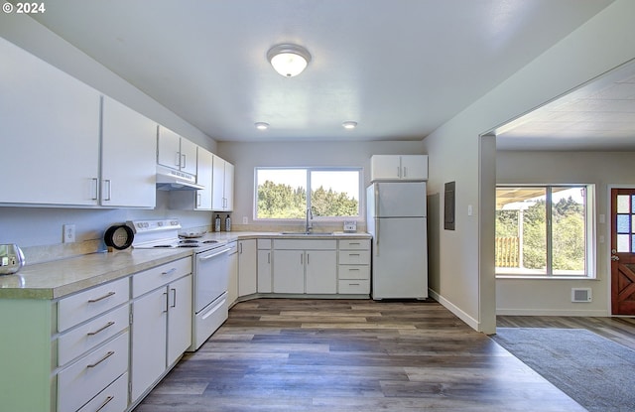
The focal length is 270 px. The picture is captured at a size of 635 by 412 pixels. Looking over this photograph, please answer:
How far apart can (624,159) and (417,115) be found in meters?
3.33

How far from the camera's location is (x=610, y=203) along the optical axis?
13.0 feet

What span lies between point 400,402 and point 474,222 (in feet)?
6.29

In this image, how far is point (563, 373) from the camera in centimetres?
218

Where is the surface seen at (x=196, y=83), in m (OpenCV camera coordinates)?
(-1.11, -1.12, 2.52)

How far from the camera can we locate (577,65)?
173cm

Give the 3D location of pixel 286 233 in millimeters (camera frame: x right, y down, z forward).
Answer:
(-472, 420, 4129)

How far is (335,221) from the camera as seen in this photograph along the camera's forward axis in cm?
451

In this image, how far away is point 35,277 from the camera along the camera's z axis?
130 cm

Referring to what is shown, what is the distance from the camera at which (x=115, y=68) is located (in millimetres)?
2258

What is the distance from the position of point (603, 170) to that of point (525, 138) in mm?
1654

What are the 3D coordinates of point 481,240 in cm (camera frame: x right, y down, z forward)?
(168, 35, 279)

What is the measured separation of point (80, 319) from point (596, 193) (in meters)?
5.85

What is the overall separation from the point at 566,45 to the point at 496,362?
2413 millimetres

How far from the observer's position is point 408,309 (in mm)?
3543

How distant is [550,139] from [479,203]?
66.8 inches

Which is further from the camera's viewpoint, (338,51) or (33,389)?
(338,51)

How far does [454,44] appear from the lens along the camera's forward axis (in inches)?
74.4

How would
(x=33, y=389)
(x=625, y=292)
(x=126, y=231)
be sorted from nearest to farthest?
(x=33, y=389), (x=126, y=231), (x=625, y=292)

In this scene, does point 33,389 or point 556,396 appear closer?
point 33,389

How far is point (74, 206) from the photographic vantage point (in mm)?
1606

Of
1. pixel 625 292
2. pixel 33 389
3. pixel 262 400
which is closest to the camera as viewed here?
pixel 33 389
